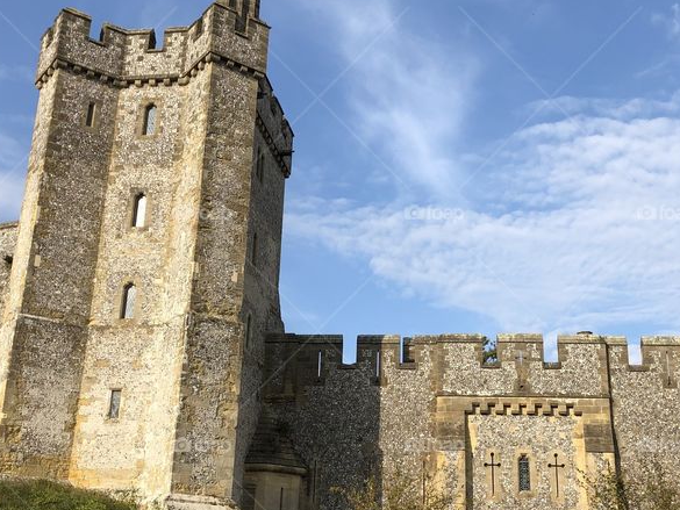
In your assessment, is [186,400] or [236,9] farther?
[236,9]

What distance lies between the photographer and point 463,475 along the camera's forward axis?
22403mm

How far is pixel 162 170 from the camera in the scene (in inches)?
896

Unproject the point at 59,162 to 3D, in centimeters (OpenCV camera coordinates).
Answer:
(-737, -244, 2248)

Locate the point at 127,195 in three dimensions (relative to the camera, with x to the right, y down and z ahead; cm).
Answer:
(-569, -158, 2268)

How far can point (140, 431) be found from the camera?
20.2 meters

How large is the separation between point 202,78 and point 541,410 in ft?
43.7

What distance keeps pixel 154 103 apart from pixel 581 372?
47.6 ft

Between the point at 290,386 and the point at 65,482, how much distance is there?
7.04 meters

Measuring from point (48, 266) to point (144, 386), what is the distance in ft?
13.2

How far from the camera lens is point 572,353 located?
2375 centimetres

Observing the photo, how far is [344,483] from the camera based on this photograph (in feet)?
76.8

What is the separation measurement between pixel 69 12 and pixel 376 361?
13.2 m

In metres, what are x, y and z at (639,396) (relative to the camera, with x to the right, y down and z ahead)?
(8.89, 4.21, 23.45)

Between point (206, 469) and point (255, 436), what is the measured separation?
4261 mm

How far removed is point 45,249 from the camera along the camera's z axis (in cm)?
2158

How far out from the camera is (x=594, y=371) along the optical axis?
23.5 m

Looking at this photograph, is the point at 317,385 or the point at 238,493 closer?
the point at 238,493

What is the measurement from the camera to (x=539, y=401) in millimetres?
23191

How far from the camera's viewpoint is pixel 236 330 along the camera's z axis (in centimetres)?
2037
